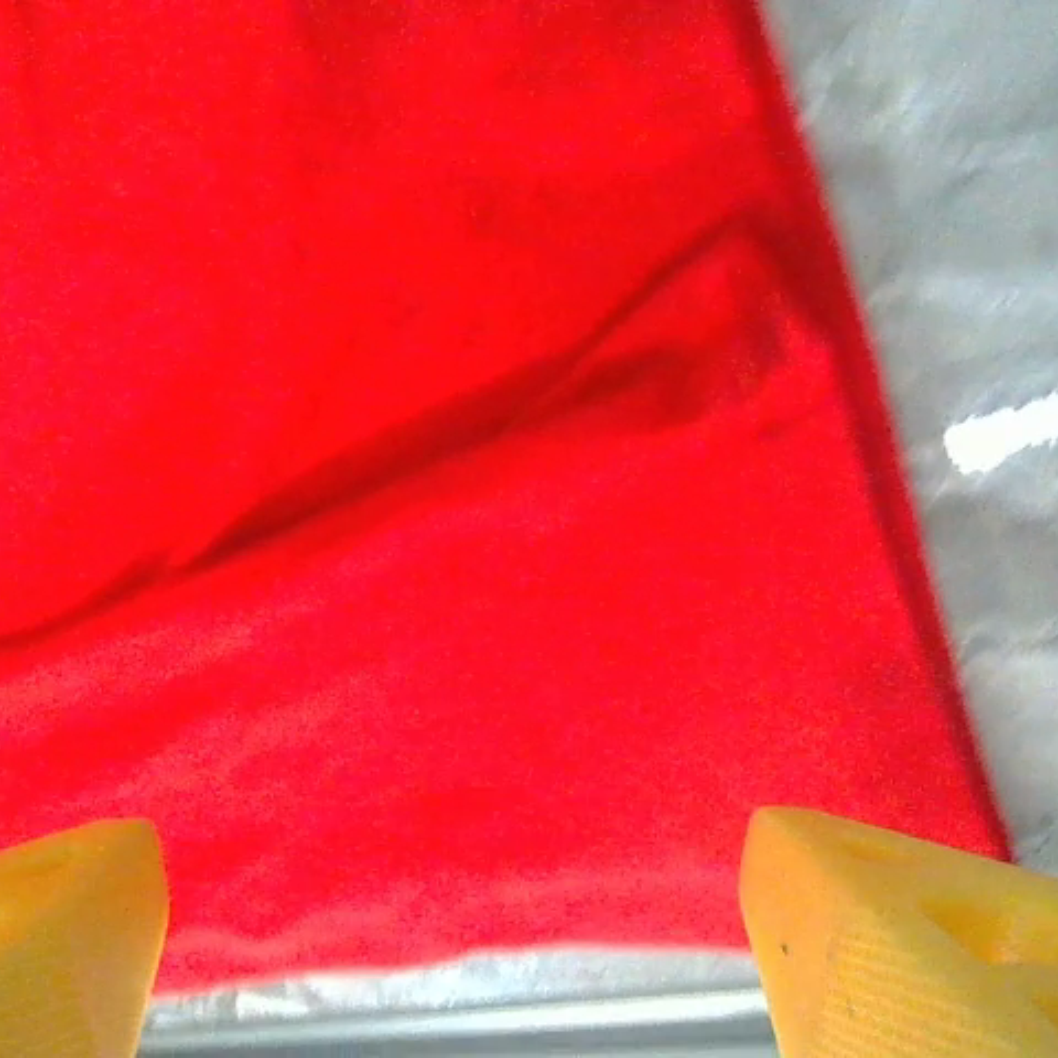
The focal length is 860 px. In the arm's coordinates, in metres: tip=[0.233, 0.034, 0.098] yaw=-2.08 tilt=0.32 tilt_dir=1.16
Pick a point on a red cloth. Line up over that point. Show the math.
Red cloth: at (311, 435)
Spot straight below the gripper: (588, 515)
Error right in the picture ~ -0.056 m
Error up in the picture ~ 0.012 m
Picture right, in the arm's axes = (cos(yaw), sin(yaw)) = (cos(-2.08), sin(-2.08)) = (-0.487, -0.873)
Picture up, in the arm's axes = (-sin(yaw), cos(yaw)) = (0.873, -0.487)
Move = error right * picture right + error up * picture up = -0.056 * (-0.487, -0.873) + 0.012 * (0.873, -0.487) = (0.038, 0.043) m
Target = tip + move = (0.233, 0.034) + (0.038, 0.043) = (0.271, 0.077) m
Distance to move = sqrt(0.038**2 + 0.043**2) = 0.057 m
Already lined up (within 0.02 m)? 0.057 >= 0.02, so no
